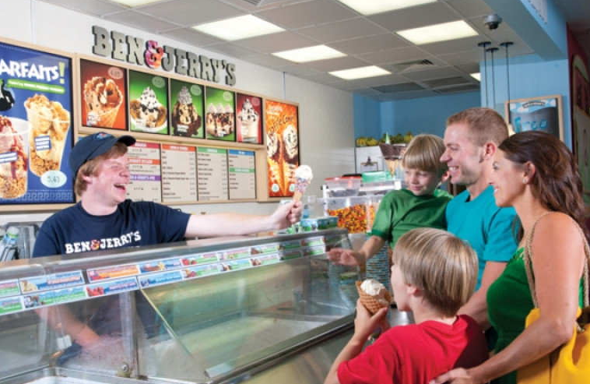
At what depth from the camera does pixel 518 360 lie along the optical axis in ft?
4.60

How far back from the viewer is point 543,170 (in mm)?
1512

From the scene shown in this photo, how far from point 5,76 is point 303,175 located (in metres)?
3.26

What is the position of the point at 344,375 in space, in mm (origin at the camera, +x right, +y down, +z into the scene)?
(117, 434, 1372)

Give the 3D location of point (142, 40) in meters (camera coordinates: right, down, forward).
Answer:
(-1.49, -1.48, 5.68)

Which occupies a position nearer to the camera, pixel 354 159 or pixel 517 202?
pixel 517 202

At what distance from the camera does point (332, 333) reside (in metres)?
2.04

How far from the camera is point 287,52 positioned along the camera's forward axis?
6836 millimetres

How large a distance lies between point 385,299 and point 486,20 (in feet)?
15.7

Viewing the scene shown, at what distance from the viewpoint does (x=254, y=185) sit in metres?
7.28

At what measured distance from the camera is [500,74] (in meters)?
7.45

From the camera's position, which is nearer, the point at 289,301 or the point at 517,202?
the point at 517,202

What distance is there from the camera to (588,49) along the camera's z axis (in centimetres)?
818

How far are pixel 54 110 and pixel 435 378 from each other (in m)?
4.22

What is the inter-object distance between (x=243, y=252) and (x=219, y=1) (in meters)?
3.63

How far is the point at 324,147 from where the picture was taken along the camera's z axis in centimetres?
877

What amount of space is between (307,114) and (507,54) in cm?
277

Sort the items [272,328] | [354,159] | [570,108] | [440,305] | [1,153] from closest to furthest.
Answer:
[440,305], [272,328], [1,153], [570,108], [354,159]

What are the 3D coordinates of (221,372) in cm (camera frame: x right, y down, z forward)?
(-20, 48, 156)

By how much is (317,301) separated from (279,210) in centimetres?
38

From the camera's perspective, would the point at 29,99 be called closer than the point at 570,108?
Yes

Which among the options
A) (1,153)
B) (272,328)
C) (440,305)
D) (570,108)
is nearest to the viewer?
(440,305)

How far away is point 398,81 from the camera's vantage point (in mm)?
8769
